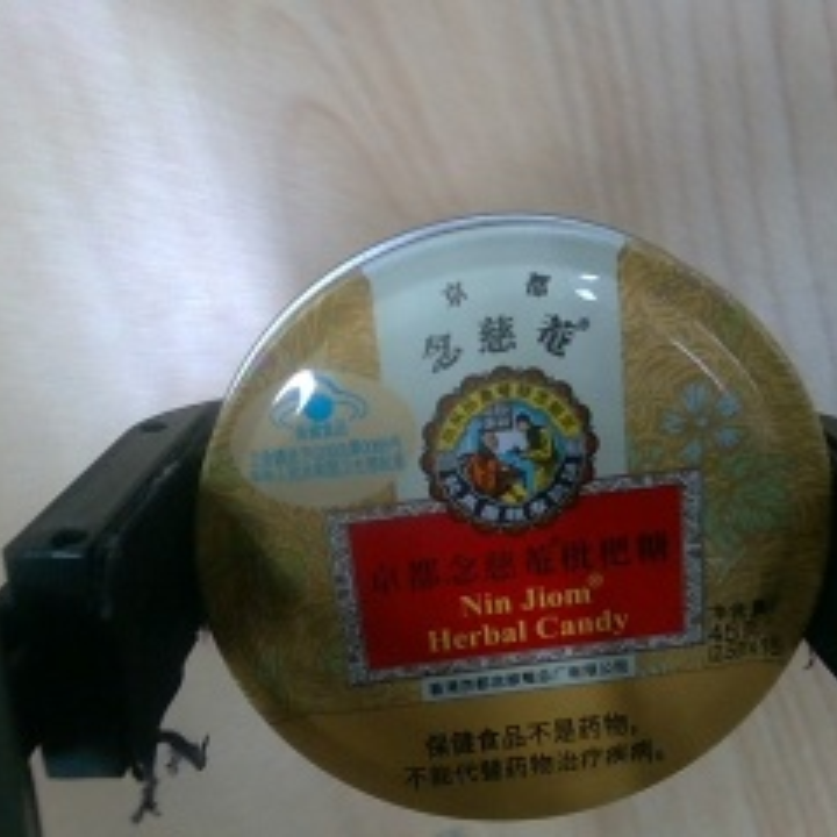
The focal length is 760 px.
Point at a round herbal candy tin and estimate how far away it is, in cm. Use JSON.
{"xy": [510, 552], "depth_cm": 8.1}
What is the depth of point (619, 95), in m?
0.134
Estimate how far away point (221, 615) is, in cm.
8.3
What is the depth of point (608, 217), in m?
0.140
